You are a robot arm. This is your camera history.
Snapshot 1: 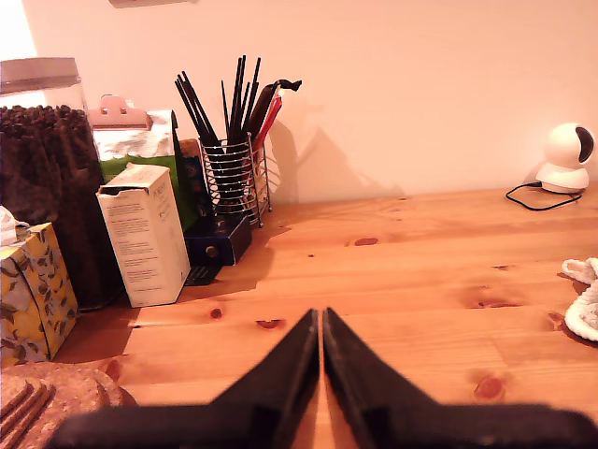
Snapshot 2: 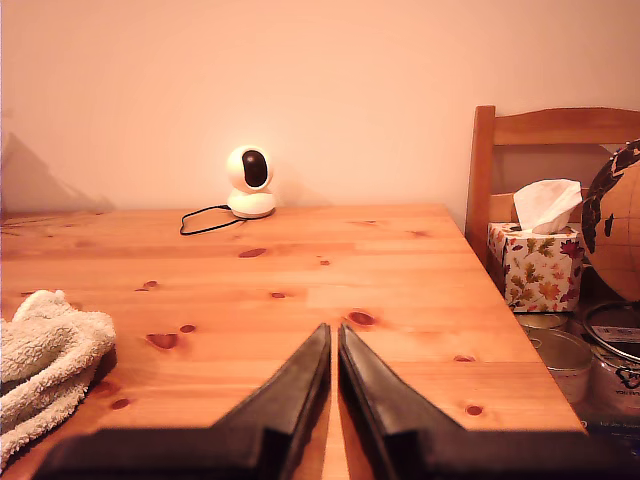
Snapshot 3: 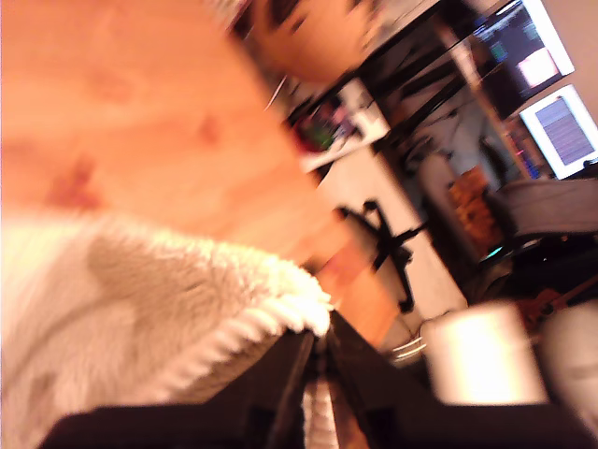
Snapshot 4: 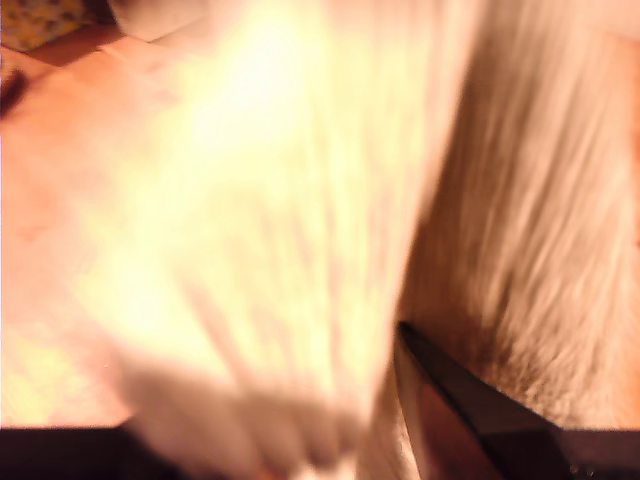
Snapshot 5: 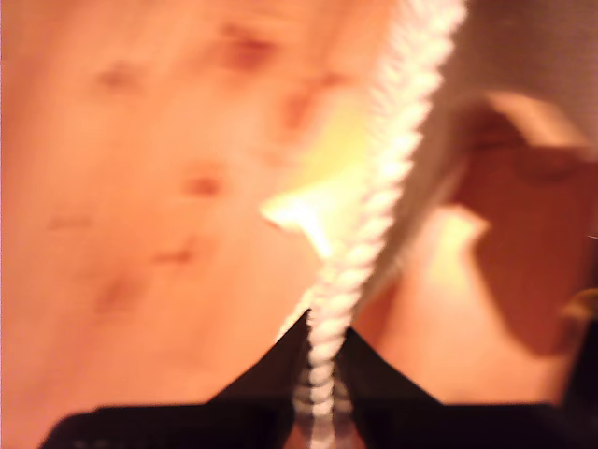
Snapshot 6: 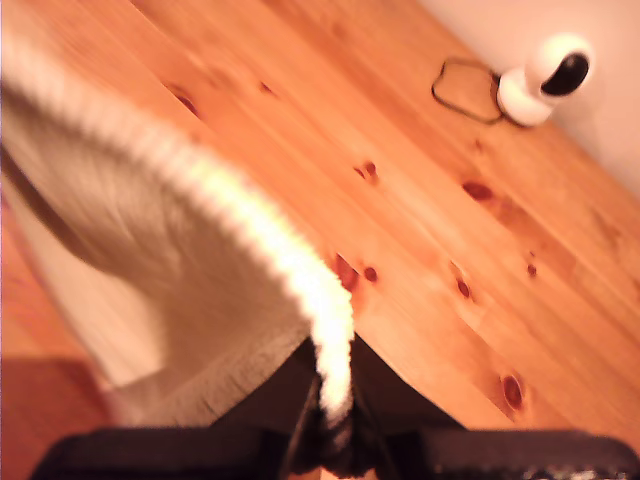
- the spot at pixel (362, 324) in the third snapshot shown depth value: 22 inches
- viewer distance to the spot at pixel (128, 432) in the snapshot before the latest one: 2 inches
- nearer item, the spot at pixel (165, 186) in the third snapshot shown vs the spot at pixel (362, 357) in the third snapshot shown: The spot at pixel (362, 357) in the third snapshot shown
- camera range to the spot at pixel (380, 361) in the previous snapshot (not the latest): 4 inches
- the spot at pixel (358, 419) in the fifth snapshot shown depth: 3 inches
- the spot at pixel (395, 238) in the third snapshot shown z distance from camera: 93 inches
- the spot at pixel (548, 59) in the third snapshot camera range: 114 inches
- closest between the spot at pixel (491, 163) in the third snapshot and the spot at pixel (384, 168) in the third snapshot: The spot at pixel (491, 163) in the third snapshot
